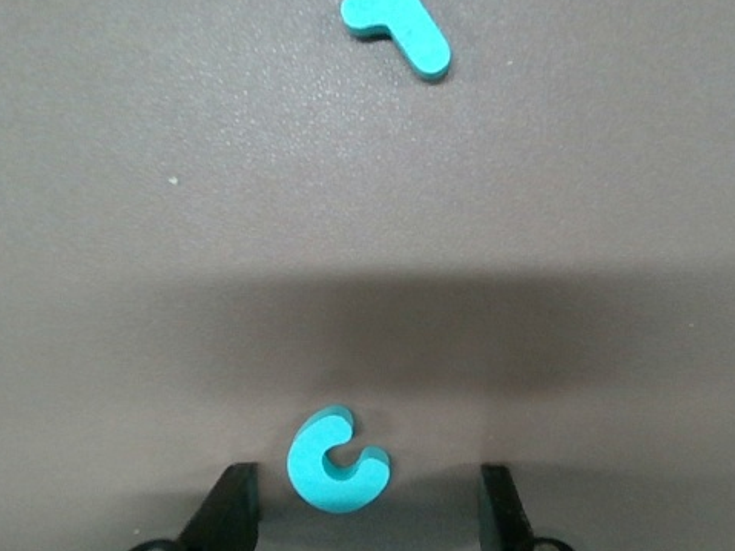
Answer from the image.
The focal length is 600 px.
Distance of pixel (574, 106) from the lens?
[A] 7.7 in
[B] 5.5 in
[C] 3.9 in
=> B
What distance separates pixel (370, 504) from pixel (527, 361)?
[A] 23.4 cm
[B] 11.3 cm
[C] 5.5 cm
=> C
